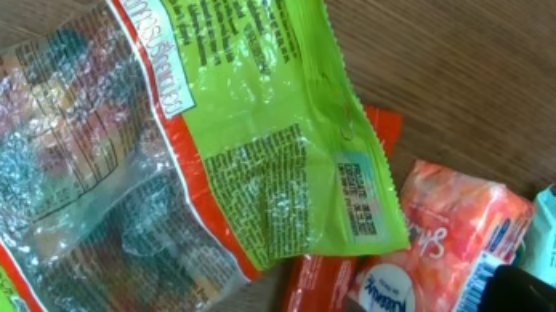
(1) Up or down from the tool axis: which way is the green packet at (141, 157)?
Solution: down
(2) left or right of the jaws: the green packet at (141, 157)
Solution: left
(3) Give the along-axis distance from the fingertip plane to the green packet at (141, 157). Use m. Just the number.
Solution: 0.088
